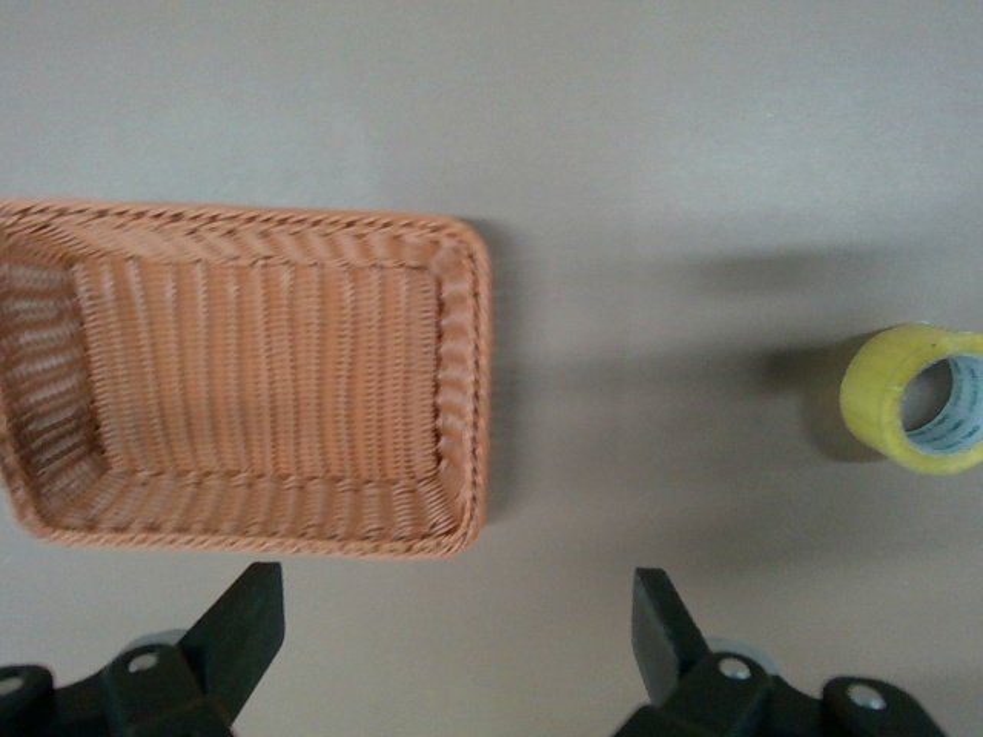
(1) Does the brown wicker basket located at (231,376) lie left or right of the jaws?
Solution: I'd say left.
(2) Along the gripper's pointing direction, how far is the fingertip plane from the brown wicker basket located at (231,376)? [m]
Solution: 0.304 m ahead.
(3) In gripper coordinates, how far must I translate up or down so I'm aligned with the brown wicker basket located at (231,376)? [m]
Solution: Move the gripper 0.034 m up.
